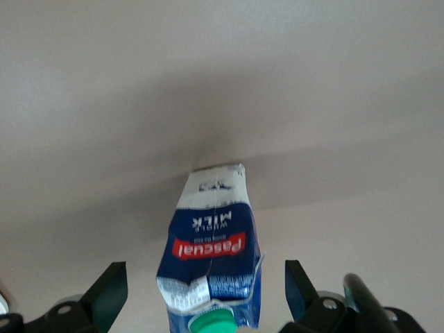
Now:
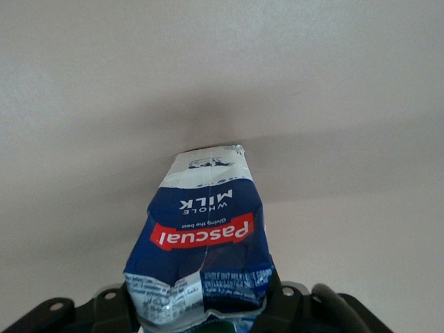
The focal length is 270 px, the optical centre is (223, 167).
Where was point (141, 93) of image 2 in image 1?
[157, 125]
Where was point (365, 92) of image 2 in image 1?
[344, 117]
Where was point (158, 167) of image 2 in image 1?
[173, 183]
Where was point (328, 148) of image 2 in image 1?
[315, 163]
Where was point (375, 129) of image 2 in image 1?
[354, 146]
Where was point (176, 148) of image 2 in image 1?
[188, 167]
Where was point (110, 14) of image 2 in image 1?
[129, 63]
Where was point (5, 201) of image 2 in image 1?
[45, 216]
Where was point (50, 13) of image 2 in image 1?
[79, 64]
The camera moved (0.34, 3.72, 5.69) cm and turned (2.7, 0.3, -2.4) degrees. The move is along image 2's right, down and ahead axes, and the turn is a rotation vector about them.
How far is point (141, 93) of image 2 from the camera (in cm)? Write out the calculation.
Same point in image 1: (157, 125)
Lens distortion: small
With the camera's turn undone = (157, 125) rotated by (-2.7, -0.3, 2.4) degrees = (157, 135)
Parallax in y = 135 − 93 = 42 px
Pixels from centre = 135 − 167 = -32 px
Depth = (focal length × move down − pixels from centre × move ahead) ÷ parallax = (270 × 3.72 − (-32) × 5.69) ÷ 42 = (1004.4 − (-182.08)) ÷ 42 = 1186.48 ÷ 42 = 28.2 cm
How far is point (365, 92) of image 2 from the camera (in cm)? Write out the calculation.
Same point in image 1: (344, 117)
Lens distortion: small
With the camera's turn undone = (344, 117) rotated by (-2.7, -0.3, 2.4) degrees = (343, 135)
Parallax in y = 135 − 92 = 43 px
Pixels from centre = 135 − 167 = -32 px
Depth = (focal length × move down − pixels from centre × move ahead) ÷ parallax = (270 × 3.72 − (-32) × 5.69) ÷ 43 = (1004.4 − (-182.08)) ÷ 43 = 1186.48 ÷ 43 = 27.6 cm
